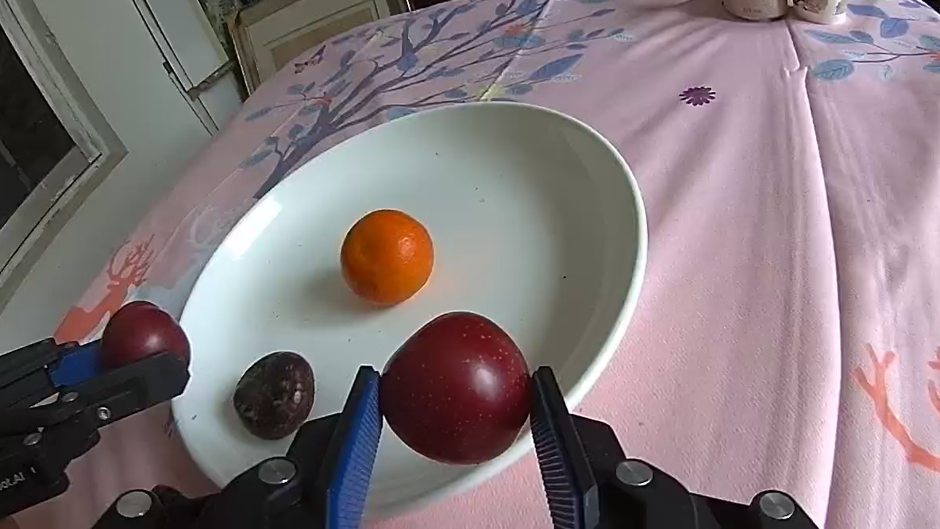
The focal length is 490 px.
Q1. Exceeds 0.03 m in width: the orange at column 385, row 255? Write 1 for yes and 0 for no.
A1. 1

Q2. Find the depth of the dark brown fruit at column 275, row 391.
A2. About 0.199 m

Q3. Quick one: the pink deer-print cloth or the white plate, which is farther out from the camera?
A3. The white plate

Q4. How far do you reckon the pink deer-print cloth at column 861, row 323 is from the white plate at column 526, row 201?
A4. About 0.180 m

